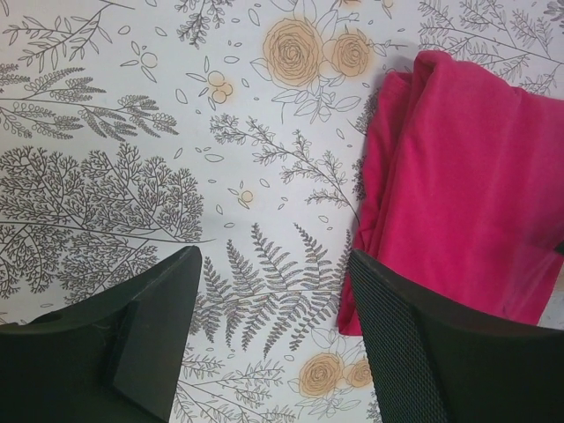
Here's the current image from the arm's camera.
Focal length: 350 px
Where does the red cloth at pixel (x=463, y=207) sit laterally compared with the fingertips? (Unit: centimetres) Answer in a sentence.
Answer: Compared with the fingertips, the red cloth sits off to the side by 14.0 cm to the right.
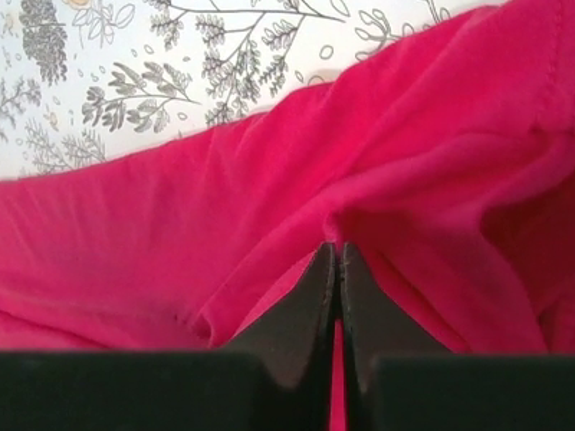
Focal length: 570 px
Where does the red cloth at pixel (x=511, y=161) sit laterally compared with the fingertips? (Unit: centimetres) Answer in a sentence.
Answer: Compared with the fingertips, the red cloth at pixel (x=511, y=161) sits off to the side by 4.2 cm to the right.
